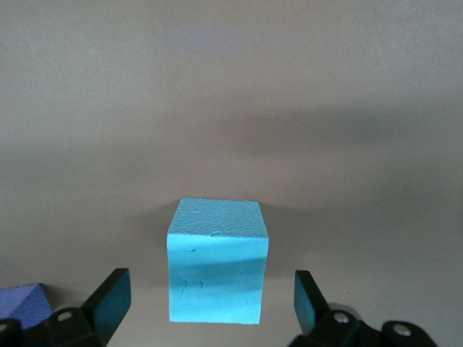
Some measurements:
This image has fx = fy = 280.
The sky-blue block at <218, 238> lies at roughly 6.4 inches from the camera.
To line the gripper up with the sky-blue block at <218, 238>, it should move 0.1 inches right and 0.9 inches up.
